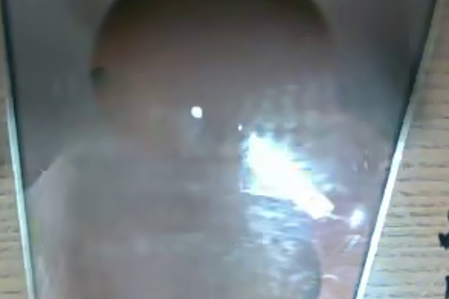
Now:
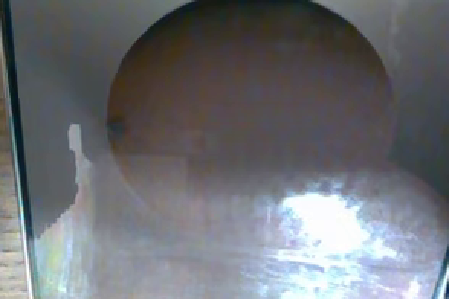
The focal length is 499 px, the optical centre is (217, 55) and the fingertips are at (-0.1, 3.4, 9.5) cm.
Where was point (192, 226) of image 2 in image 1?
[166, 165]
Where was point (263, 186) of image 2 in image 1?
[227, 128]
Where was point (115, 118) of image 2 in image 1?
[97, 69]
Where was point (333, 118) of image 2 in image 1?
[287, 67]
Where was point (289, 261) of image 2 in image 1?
[250, 195]
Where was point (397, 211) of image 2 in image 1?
[341, 149]
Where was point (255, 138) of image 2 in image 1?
[221, 85]
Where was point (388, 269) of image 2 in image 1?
[335, 199]
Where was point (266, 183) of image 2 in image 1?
[229, 125]
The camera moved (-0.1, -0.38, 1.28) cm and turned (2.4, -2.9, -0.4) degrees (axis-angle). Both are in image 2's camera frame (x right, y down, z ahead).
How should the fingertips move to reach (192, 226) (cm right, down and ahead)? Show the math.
Same point in image 1: (166, 165)
Lens distortion: small
With the camera's turn undone = (166, 165) rotated by (-2.4, 2.9, 0.4) degrees = (190, 186)
Parallax in y = 186 − 226 = -40 px
Pixels from centre = 186 − 55 = 131 px
Depth = (focal length × move down − pixels from centre × move ahead) ÷ parallax = (499 × (-0.38) − 131 × 1.28) ÷ (-40) = (-189.62 − 167.68) ÷ (-40) = -357.3 ÷ (-40) = 8.9 cm
Right of the camera = (x − centre x) × depth ÷ focal length = (192 − 217) × 8.9 ÷ 499 = -0.4 cm
Down from the camera = (y − centre y) × depth ÷ focal length = (226 − 55) × 8.9 ÷ 499 = 3.0 cm
From the fingertips = (right, down, depth) − fingertips = (-0.4, 3.0, 8.9) − (-0.1, 3.4, 9.5) = (-0.3, -0.4, -0.6) cm
Is that point where the fingertips would close? yes
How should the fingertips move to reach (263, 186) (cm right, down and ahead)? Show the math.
Same point in image 1: (227, 128)
Lens distortion: small
With the camera's turn undone = (227, 128) rotated by (-2.4, 2.9, 0.4) degrees = (252, 150)
Parallax in y = 150 − 186 = -36 px
Pixels from centre = 150 − 55 = 95 px
Depth = (focal length × move down − pixels from centre × move ahead) ÷ parallax = (499 × (-0.38) − 95 × 1.28) ÷ (-36) = (-189.62 − 121.6) ÷ (-36) = -311.22 ÷ (-36) = 8.6 cm
Right of the camera = (x − centre x) × depth ÷ focal length = (263 − 217) × 8.6 ÷ 499 = 0.8 cm
Down from the camera = (y − centre y) × depth ÷ focal length = (186 − 55) × 8.6 ÷ 499 = 2.3 cm
From the fingertips = (right, down, depth) − fingertips = (0.8, 2.3, 8.6) − (-0.1, 3.4, 9.5) = (0.9, -1.1, -0.9) cm
Is that point where the fingertips would close? maybe
